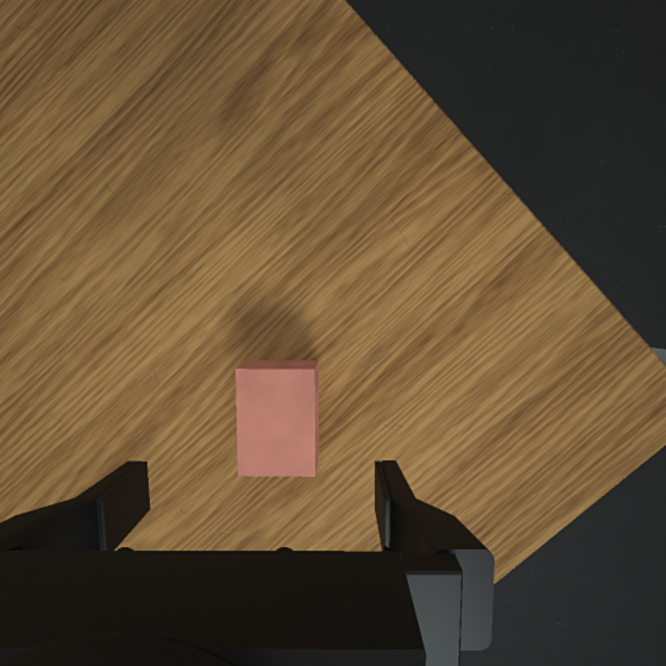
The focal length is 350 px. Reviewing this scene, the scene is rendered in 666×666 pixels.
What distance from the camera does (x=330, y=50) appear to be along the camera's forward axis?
185 mm

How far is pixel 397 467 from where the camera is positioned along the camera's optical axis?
0.404 feet

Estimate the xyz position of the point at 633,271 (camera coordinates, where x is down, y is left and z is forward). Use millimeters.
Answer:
(-155, -759, 887)

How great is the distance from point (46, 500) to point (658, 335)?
121.7cm

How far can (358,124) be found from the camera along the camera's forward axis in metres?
0.187

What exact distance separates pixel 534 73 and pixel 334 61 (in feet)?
3.188

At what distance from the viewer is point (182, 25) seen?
18.6 centimetres

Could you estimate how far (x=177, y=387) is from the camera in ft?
0.655

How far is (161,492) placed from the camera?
20.4cm

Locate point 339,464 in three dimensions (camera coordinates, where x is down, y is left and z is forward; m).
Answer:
(0.075, -0.004, 0.200)

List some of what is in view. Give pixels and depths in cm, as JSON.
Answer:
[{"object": "block", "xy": [277, 418], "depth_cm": 17.1}]

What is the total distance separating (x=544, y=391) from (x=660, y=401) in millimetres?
63

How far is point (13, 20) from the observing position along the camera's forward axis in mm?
188

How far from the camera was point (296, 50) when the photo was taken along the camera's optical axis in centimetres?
18.5

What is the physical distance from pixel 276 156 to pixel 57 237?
130 mm
